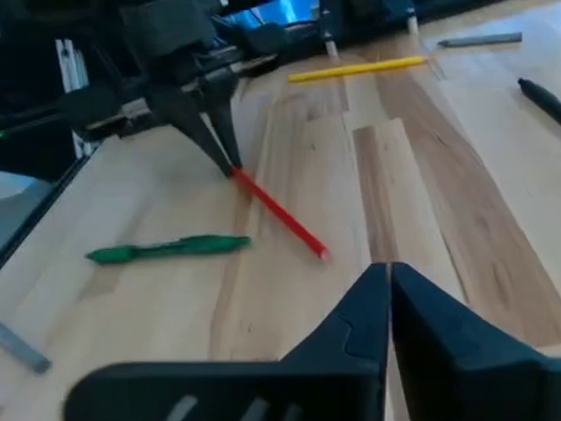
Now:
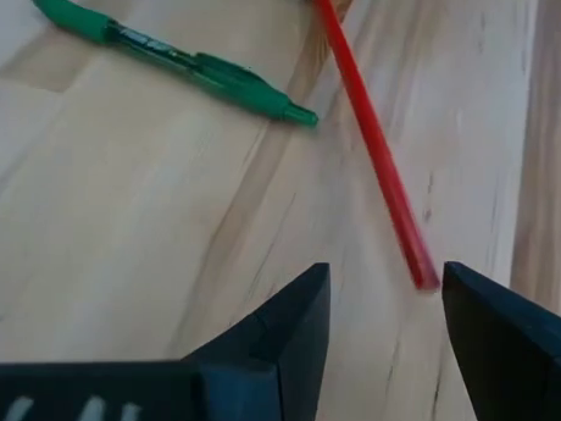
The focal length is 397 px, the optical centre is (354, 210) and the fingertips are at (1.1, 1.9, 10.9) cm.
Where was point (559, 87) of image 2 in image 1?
[374, 166]
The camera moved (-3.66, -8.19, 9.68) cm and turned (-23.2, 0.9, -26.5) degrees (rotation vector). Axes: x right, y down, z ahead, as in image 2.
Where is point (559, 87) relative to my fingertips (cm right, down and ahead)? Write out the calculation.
Same point in image 1: (374, 166)
Lens distortion: small
With the camera's turn undone = (374, 166) rotated by (23.2, -0.9, 26.5) degrees = (430, 7)
Shift in x = 430 - 559 = -129 px
Pixels from centre = 430 - 354 = 76 px
Depth = (focal length × move right - pixels from centre × move ahead) / shift = (397 × (-3.66) - 76 × 9.68) / (-129) = (-1453.02 - 735.68) / (-129) = -2188.7 / (-129) = 17.0 cm
Right of the camera = (x - centre x) × depth / focal length = (559 - 354) × 17.0 / 397 = 8.8 cm
Down from the camera = (y - centre y) × depth / focal length = (87 - 210) × 17.0 / 397 = -5.3 cm
From the fingertips = (right, down, depth) - fingertips = (8.8, -5.3, 17.0) - (1.1, 1.9, 10.9) = (7.7, -7.2, 6.1) cm
If I closed now, would that point be between the fingertips? no
